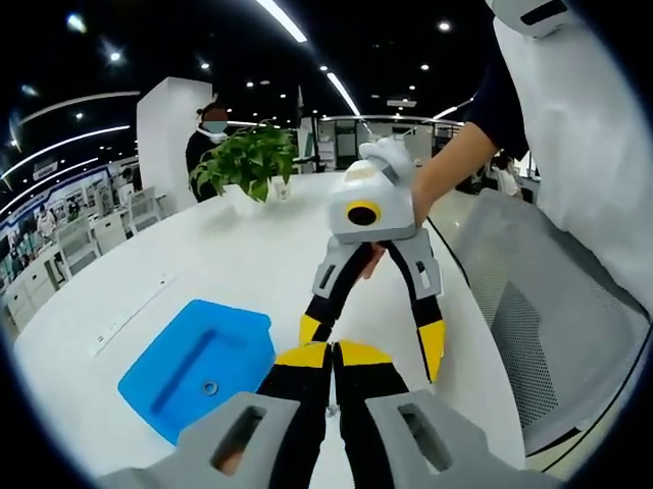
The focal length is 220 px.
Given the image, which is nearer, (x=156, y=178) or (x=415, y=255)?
(x=415, y=255)

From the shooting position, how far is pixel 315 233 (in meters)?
0.547

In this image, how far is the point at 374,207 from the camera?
0.158m

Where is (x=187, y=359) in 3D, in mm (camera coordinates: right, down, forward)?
(-176, 140, 192)

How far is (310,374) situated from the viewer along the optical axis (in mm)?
74

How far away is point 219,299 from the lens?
12.37 inches

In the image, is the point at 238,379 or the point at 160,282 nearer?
the point at 238,379

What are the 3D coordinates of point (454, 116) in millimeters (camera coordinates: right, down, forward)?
(3482, -3627, 4535)

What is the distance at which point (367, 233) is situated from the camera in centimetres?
18.5

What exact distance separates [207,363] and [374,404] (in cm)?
23.4

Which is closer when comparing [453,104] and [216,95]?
[216,95]

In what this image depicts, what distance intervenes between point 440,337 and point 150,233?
3.278 feet

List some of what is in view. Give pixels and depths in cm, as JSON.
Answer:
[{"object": "stored washer", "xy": [209, 387], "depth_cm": 16.4}]

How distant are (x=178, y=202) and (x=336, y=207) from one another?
3183 mm

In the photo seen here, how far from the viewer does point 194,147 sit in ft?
3.593

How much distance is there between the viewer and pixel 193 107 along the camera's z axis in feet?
7.635

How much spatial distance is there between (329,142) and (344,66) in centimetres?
225.3

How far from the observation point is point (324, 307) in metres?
0.191
